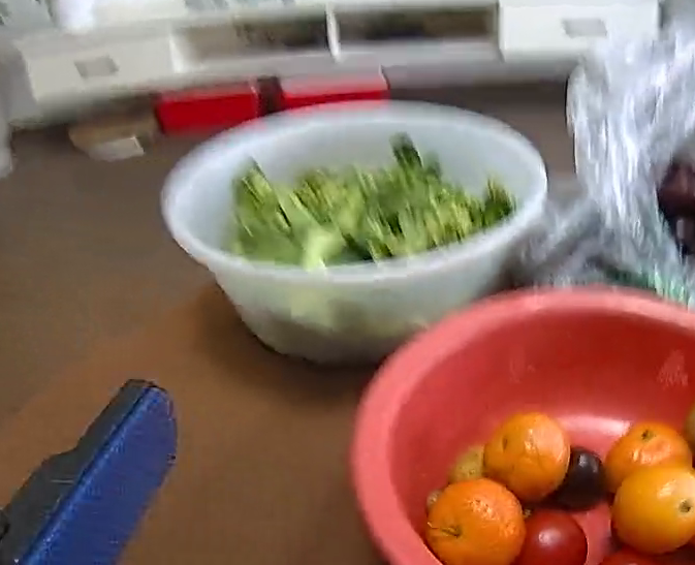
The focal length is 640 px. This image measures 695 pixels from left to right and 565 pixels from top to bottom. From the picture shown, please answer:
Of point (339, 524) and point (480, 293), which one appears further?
point (480, 293)

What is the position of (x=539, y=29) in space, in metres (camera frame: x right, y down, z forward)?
(0.583, -0.777, 1.796)

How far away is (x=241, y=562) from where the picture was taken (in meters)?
0.27

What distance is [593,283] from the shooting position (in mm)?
336

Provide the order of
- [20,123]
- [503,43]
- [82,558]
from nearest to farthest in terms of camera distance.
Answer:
1. [82,558]
2. [503,43]
3. [20,123]

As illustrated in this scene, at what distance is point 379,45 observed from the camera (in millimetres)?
1943

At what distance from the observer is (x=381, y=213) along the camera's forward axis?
0.40 meters

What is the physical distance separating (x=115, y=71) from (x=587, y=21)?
58.79 inches

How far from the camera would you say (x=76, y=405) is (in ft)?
1.18

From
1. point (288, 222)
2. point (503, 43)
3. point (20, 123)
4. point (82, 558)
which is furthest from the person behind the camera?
point (20, 123)

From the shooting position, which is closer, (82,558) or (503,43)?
(82,558)

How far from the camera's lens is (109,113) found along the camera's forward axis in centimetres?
213.7

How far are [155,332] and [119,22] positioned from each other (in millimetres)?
1709

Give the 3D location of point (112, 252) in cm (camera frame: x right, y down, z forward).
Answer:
(-58.1, -6.2, 149.8)

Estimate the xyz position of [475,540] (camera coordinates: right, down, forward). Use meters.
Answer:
(0.044, 0.097, 0.220)

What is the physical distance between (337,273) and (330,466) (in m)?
0.10

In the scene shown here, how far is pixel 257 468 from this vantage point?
0.31 metres

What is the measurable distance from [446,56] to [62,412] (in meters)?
1.81

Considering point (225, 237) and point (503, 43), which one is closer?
point (225, 237)

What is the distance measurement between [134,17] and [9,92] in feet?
2.15

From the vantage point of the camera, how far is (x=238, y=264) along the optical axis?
1.028 ft

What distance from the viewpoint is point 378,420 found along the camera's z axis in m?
0.26

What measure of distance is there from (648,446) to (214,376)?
0.800 ft
